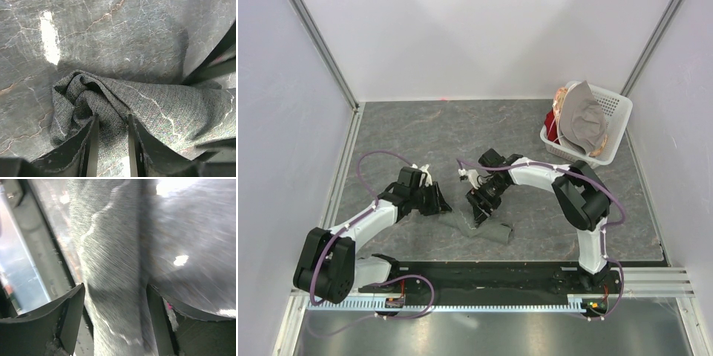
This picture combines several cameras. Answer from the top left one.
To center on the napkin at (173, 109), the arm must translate right.
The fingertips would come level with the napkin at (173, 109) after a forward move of 20 millimetres.
